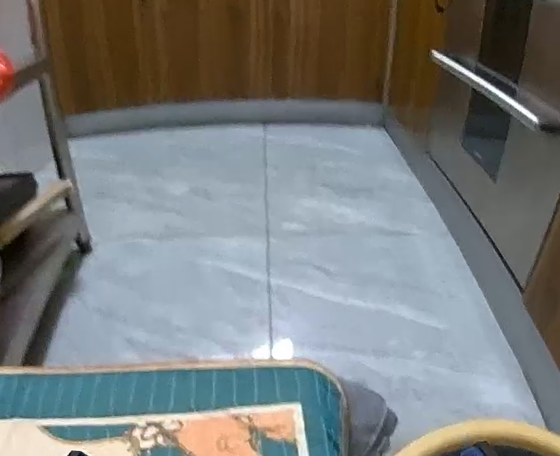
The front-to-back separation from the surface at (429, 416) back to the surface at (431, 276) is 0.289 m.
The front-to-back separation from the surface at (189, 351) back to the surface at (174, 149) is 0.723 m.
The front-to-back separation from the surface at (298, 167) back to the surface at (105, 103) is 0.230 m.
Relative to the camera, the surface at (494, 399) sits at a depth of 0.625 m.
